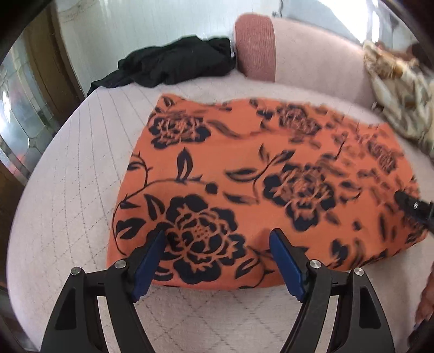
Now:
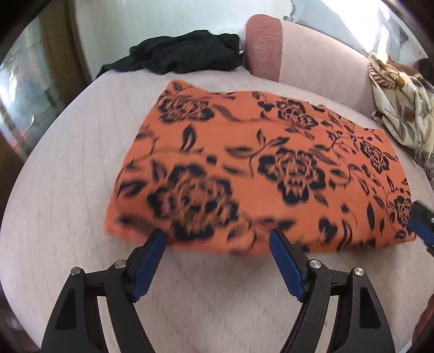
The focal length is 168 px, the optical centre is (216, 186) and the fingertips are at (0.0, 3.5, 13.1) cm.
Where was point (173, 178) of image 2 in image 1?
[171, 213]
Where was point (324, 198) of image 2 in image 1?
[335, 217]
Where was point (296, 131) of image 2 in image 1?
[300, 140]
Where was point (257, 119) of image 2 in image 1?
[257, 132]
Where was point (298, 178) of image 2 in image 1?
[307, 199]
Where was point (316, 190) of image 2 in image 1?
[326, 210]
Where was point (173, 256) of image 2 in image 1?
[180, 294]
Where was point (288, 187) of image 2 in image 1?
[297, 210]
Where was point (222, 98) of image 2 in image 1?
[217, 111]
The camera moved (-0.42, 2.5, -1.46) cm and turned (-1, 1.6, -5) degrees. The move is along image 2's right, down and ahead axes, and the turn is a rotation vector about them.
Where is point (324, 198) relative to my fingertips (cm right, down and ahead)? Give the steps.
Match in image 1: (335, 217)
Lens distortion: too large to triangulate
Depth by eye ≈ 14.2 cm
Right of the camera ≈ 10.9 cm
Down from the camera ≈ 1.1 cm
From the fingertips = (right, down, depth) - fingertips = (10.9, 1.1, 14.2) - (0.0, 3.5, 13.1) = (10.9, -2.4, 1.1) cm
Between the fingers? no
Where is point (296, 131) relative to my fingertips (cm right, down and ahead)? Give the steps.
Match in image 1: (300, 140)
Lens distortion: too large to triangulate
Depth by eye ≈ 20.2 cm
Right of the camera ≈ 10.9 cm
Down from the camera ≈ -7.6 cm
From the fingertips = (right, down, depth) - fingertips = (10.9, -7.6, 20.2) - (0.0, 3.5, 13.1) = (10.9, -11.1, 7.1) cm
Between the fingers? no
